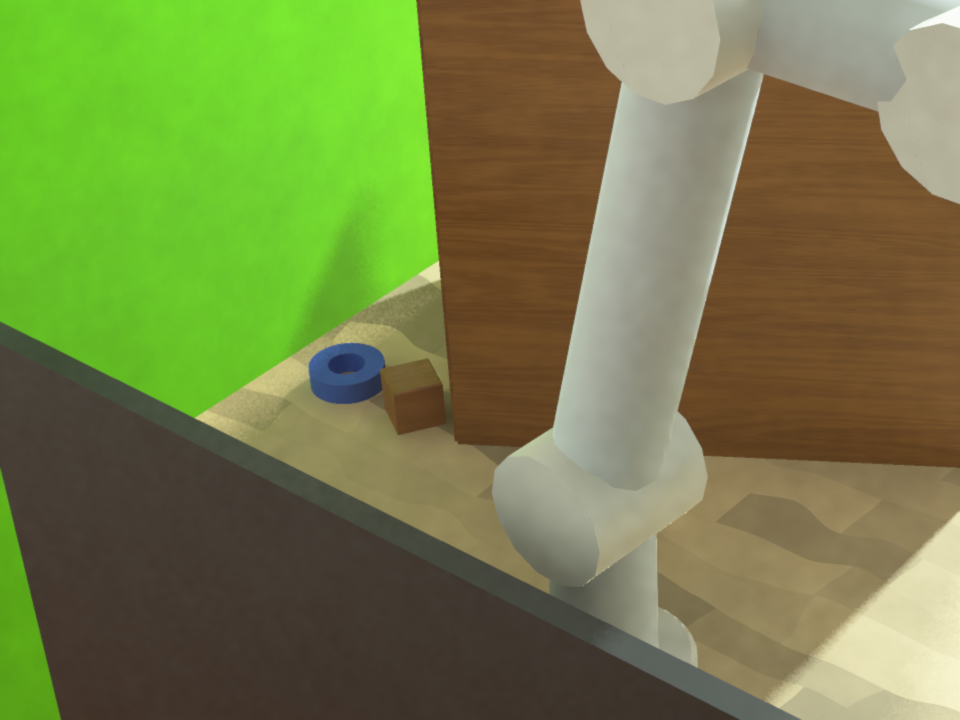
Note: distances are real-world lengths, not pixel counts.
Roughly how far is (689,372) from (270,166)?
25.49 inches

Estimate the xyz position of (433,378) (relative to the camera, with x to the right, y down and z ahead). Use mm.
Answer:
(-38, 15, 1674)

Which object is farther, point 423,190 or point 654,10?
point 423,190

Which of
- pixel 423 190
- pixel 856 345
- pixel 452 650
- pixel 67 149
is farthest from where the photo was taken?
pixel 423 190

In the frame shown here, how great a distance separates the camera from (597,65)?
1457mm

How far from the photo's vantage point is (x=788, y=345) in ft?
5.12

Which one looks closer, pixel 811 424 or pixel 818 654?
pixel 818 654

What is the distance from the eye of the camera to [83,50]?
1.84 m

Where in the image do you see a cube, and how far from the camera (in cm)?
[413, 396], 166.5 cm

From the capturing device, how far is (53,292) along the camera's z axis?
190.8cm

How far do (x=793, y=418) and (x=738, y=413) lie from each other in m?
0.04

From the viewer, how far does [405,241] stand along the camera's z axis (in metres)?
2.29

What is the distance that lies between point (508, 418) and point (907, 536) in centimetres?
32.7

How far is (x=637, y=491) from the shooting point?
127.6 cm

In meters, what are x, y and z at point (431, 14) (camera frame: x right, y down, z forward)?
(-0.034, -0.245, 1.457)

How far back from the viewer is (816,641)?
56.84 inches

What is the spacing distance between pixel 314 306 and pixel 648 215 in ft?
3.66

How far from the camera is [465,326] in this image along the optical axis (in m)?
1.60
